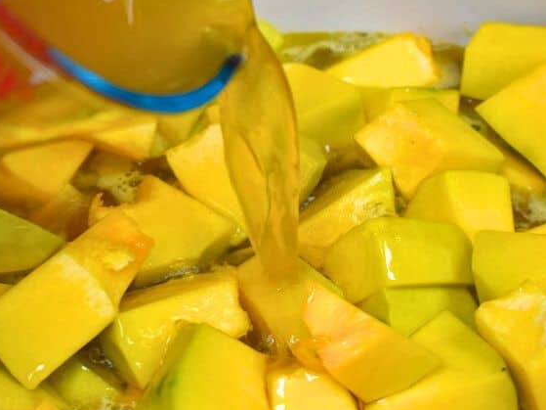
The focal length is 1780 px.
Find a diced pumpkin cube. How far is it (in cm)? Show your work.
Location: (63, 299)
Opposite edges: (3, 361), (137, 229)
Apparent span = √((137 − 3)² + (361 − 229)²) = 188 px
Real span ≈ 5.7 cm
Depth = focal length × real span / apparent span = 1780 × 5.7 / 188 = 54.0 cm
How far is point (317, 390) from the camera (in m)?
0.53
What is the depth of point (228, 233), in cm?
60.0
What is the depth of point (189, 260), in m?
0.59
